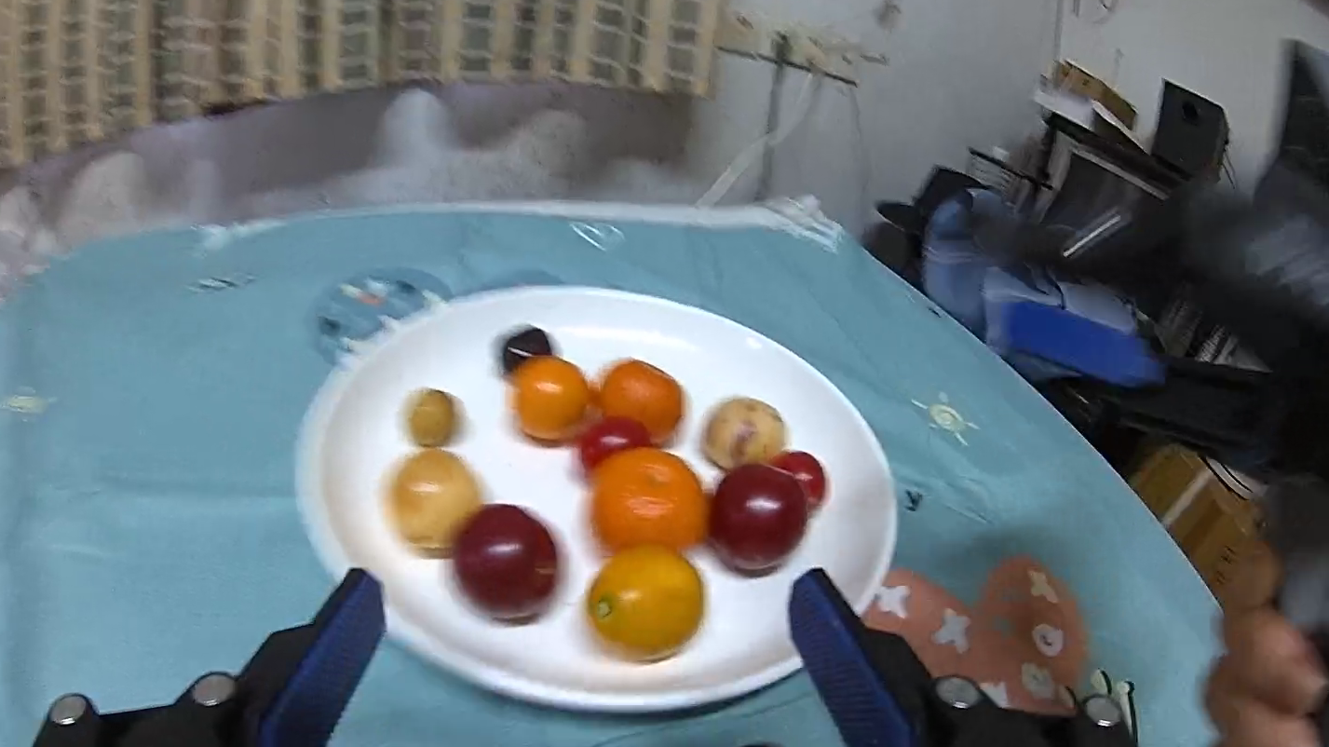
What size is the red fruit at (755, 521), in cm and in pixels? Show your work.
Real size ≈ 4.1 cm
Opposite edges: (736, 570), (776, 469)
Size in the image = √((776 - 736)² + (570 - 469)²) = 109 px
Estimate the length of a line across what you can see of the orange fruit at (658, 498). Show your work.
Real size ≈ 4.1 cm
Opposite edges: (591, 501), (706, 496)
Size in the image = √((706 - 591)² + (501 - 496)²) = 115 px
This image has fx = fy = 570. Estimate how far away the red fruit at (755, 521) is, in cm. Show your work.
Depth = focal length · real size / size in the image = 570 · 4.1 / 109 = 21.4 cm
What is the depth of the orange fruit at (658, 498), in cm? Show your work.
Depth = focal length · real size / size in the image = 570 · 4.1 / 115 = 20.3 cm
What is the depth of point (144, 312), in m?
0.330
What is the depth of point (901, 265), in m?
1.126
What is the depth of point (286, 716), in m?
0.066
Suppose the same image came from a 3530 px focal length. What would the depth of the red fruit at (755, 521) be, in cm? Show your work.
Depth = focal length · real size / size in the image = 3530 · 4.1 / 109 = 132.8 cm
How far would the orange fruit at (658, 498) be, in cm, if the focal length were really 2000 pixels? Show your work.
Depth = focal length · real size / size in the image = 2000 · 4.1 / 115 = 71.3 cm
